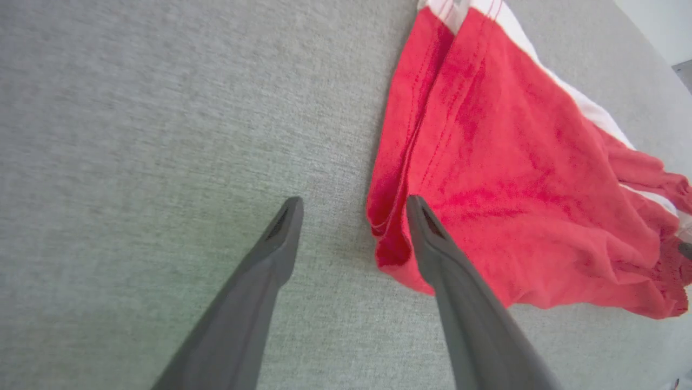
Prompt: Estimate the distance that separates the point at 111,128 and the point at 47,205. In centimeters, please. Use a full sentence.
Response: In the real scene, the point at 111,128 and the point at 47,205 are separated by 3.4 centimeters, point to point.

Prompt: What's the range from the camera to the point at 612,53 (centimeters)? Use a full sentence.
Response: Relative to the camera, the point at 612,53 sits at a depth of 24.5 centimeters.

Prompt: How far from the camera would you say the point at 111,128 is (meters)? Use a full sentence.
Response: In this image, the depth of the point at 111,128 is roughly 0.093 meters.

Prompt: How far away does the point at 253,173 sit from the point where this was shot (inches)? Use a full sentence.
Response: The point at 253,173 lies at roughly 4.3 inches from the camera.

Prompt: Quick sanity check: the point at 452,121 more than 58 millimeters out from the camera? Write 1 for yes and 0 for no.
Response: 1

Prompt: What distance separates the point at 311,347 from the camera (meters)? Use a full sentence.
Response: Seen from the camera, the point at 311,347 lies at a depth of 0.120 meters.

